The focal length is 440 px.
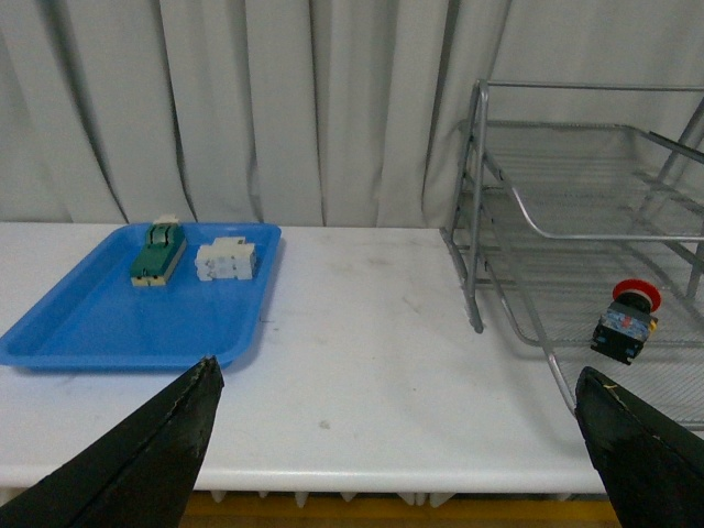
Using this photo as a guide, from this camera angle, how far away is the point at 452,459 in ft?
1.24

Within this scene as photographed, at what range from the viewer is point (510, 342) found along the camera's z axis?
1.671ft

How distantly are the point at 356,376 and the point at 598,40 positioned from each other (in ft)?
1.81

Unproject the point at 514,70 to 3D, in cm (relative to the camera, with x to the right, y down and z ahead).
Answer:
(22.8, -28.0, 61.3)

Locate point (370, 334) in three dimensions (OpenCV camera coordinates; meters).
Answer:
(0.022, 0.077, 0.524)

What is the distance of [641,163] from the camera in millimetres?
668

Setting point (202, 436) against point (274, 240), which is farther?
point (274, 240)

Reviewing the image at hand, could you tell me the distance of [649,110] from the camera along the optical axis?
2.088ft

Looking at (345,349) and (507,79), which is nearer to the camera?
(345,349)

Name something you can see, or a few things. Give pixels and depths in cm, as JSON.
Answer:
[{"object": "white block", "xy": [227, 260], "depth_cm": 60.7}, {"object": "button", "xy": [626, 323], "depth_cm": 35.5}, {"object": "green block", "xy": [156, 251], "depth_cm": 63.0}, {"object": "rack", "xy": [474, 231], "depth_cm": 55.7}]

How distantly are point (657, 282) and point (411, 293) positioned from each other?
0.33 m

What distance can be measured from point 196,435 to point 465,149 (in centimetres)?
63.4

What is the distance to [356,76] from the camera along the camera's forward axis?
0.62 m

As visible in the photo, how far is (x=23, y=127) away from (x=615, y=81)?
885 mm

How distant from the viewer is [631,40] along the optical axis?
589mm

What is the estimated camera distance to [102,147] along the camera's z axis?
0.69m

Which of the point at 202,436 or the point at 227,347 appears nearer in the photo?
the point at 202,436

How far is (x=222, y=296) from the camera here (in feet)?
1.92
